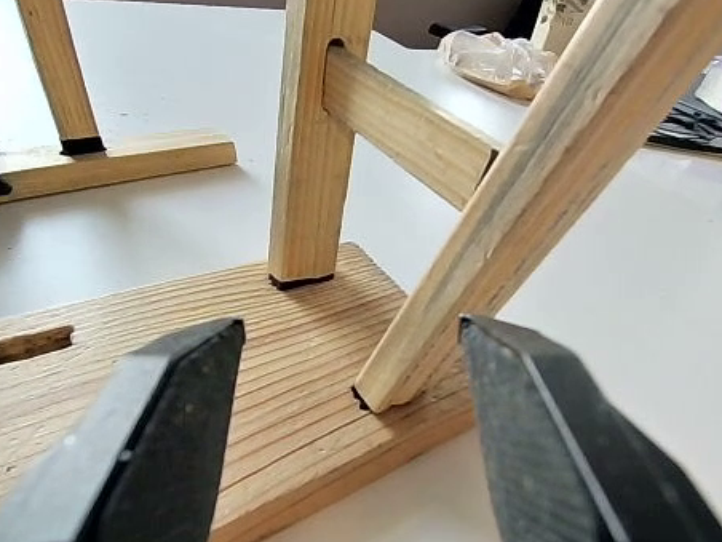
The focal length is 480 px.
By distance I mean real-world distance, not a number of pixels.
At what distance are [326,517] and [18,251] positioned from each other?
22.9 cm

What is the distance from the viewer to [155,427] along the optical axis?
0.212 ft

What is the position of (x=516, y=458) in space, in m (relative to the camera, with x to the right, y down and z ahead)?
(0.024, 0.029, 0.074)

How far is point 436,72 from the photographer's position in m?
0.72

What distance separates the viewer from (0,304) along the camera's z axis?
0.25 m

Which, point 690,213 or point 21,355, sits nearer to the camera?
point 21,355

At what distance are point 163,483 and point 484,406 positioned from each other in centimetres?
5.6

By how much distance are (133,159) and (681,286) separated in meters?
0.41

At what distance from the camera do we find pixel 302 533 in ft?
0.59

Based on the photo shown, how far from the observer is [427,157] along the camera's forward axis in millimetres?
177

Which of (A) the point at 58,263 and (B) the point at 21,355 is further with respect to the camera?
(A) the point at 58,263

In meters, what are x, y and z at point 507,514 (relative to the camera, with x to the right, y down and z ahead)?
(0.024, 0.040, 0.077)

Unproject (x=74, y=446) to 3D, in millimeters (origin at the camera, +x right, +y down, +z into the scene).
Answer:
(-36, 22, 61)

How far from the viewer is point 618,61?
110mm

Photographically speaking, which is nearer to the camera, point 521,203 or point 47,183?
point 521,203

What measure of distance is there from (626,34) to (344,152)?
145 millimetres

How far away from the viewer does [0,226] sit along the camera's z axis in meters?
0.29

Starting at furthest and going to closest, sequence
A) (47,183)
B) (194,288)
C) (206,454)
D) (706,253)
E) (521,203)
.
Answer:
(706,253) > (47,183) > (194,288) > (521,203) > (206,454)

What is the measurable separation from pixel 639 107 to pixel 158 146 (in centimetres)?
32.6

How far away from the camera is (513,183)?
13.4 cm

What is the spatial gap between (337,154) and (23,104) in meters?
0.34

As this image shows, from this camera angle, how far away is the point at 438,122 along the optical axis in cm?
17.2

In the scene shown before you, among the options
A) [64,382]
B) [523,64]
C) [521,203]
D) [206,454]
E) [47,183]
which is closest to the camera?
[206,454]
